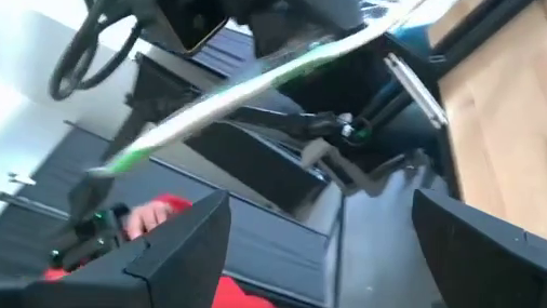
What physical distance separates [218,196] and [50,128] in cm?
341.9

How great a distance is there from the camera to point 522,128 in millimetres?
413

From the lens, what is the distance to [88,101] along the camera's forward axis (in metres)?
2.997

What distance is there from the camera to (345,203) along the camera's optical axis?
2407 millimetres

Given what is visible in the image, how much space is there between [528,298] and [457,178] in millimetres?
470

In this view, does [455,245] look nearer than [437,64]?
Yes

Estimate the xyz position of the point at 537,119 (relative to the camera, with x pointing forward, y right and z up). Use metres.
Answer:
(0.399, 0.319, 0.041)

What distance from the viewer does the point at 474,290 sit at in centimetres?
7.6

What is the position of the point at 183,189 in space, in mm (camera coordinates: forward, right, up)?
(2060, -517, -204)

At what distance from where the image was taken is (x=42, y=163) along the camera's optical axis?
1.770 meters

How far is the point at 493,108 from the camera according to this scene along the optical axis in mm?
469

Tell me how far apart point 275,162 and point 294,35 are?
2.676 metres

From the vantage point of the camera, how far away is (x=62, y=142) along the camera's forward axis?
1892 mm

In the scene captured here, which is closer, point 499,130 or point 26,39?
point 499,130

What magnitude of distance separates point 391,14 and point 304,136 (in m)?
0.606

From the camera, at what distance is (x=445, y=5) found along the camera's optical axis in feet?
2.251

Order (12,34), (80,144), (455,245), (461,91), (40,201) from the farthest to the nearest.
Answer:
(12,34), (80,144), (40,201), (461,91), (455,245)

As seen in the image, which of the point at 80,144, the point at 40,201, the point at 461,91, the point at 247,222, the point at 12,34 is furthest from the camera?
the point at 12,34

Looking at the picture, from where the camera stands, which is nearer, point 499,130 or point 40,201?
point 499,130

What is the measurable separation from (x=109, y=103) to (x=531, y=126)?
3.112 metres

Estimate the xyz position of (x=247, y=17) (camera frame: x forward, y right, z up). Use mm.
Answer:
(214, -16, 84)

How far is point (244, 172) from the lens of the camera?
2.975 meters

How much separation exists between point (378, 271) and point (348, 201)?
66.5cm
